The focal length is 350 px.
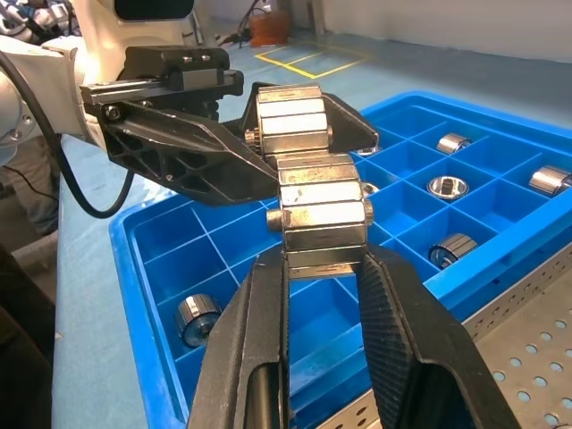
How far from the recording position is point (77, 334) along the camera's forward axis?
299 millimetres

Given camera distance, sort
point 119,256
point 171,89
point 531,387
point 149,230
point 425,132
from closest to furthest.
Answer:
point 171,89 < point 531,387 < point 119,256 < point 149,230 < point 425,132

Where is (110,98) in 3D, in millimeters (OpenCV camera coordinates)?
(-64, -43, 130)

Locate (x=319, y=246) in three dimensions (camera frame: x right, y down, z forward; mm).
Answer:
(10, 8, 94)

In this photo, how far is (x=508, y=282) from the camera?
0.767ft

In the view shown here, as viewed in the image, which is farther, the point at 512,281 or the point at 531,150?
the point at 531,150

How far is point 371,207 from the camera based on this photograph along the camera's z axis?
0.094 meters

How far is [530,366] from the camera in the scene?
0.207 meters

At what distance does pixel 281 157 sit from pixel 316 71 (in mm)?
714

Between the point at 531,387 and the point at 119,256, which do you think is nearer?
the point at 531,387

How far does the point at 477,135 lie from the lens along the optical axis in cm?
35.7

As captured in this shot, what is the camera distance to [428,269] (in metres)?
0.239

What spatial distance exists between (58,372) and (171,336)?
114mm

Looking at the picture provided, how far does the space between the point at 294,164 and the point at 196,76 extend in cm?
7.0

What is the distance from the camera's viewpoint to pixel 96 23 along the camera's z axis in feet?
0.465

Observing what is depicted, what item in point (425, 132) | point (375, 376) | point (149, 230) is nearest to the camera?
point (375, 376)

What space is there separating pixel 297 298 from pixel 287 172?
0.147 m

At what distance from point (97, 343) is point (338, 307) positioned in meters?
0.197

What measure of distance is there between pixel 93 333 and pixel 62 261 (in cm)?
13.3

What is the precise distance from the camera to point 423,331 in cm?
6.3

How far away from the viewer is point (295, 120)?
11.3 centimetres

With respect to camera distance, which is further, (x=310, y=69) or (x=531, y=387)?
(x=310, y=69)

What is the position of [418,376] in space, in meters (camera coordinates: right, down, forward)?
(0.023, 0.027, 0.059)
